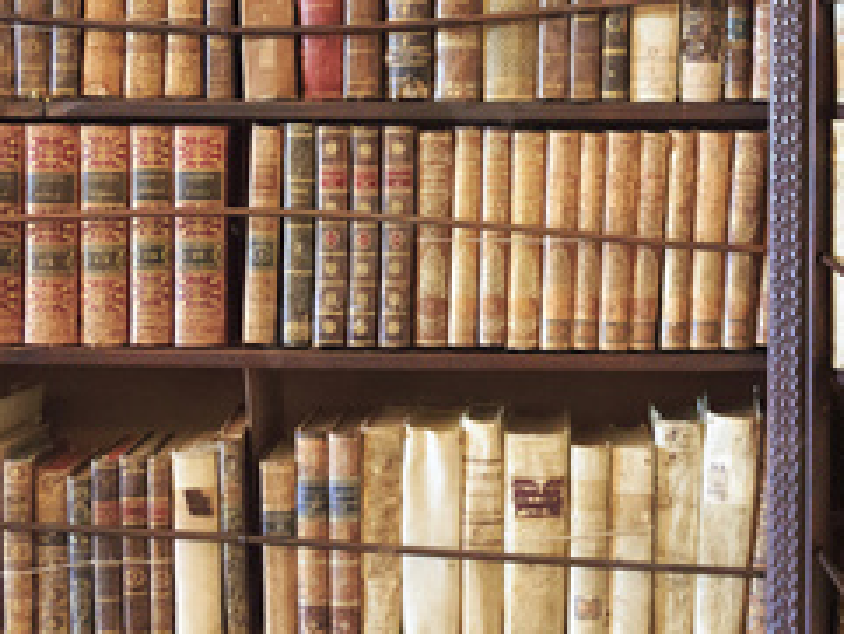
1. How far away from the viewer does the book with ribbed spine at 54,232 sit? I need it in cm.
Its depth is about 114.2 centimetres.
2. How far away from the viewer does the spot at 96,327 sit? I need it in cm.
Its depth is about 114.5 centimetres.
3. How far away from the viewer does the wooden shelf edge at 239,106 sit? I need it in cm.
Its depth is about 114.6 centimetres.
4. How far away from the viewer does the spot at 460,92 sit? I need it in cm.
Its depth is about 114.2 centimetres.
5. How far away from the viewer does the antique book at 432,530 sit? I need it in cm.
Its depth is about 113.9 centimetres.
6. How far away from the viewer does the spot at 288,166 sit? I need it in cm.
Its depth is about 114.5 centimetres.
